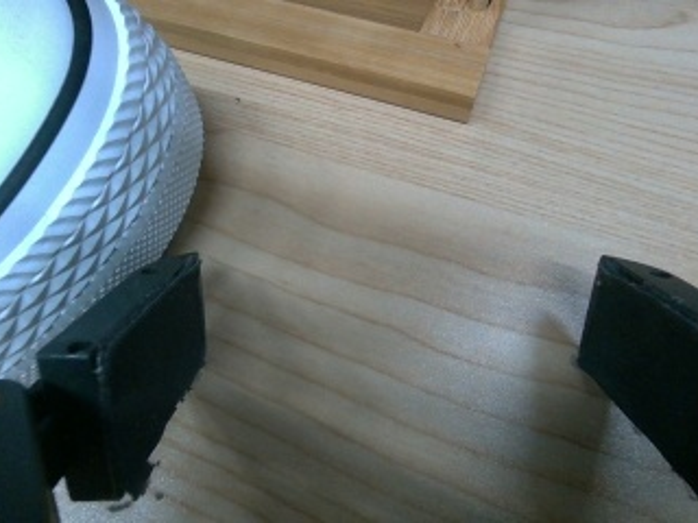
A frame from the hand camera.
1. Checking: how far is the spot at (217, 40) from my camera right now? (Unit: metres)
0.137
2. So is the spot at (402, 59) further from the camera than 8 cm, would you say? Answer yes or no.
yes
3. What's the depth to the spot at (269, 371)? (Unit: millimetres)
100
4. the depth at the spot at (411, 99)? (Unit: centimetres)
13.0
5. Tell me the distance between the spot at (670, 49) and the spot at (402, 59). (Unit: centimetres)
8.7
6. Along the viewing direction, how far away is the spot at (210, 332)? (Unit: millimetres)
103
